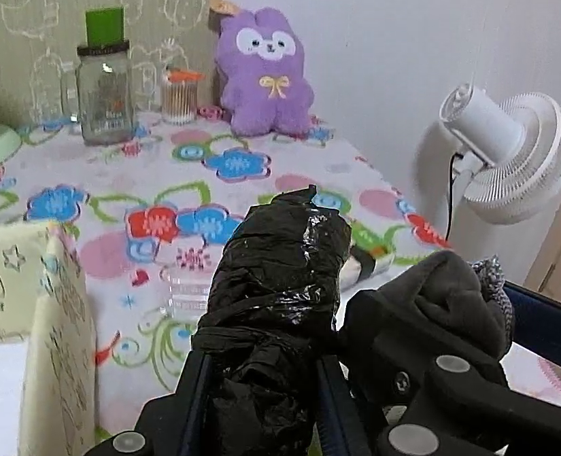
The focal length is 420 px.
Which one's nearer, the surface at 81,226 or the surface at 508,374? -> the surface at 508,374
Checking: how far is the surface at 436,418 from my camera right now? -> 2.6 inches
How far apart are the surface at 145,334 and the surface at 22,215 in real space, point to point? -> 9.0 inches
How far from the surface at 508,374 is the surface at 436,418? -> 10.4 inches
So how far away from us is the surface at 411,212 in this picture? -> 18.0 inches
